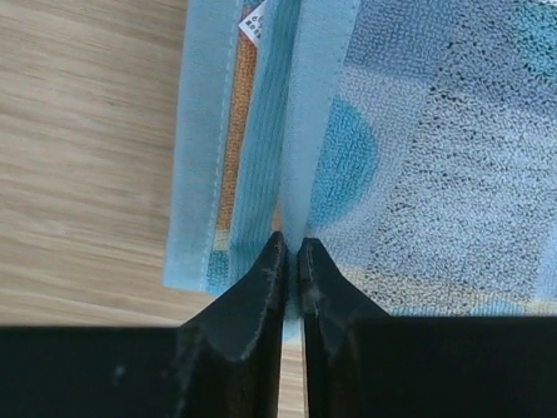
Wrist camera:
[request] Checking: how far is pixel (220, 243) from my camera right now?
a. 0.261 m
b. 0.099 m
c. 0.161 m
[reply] c.
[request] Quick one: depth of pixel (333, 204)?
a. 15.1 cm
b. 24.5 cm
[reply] a.
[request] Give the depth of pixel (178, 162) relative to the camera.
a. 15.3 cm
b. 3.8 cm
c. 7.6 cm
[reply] a.
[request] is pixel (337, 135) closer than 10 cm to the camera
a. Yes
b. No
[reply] b.
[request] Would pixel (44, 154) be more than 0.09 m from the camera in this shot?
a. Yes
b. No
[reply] a.
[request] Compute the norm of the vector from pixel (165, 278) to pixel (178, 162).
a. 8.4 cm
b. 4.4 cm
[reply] b.
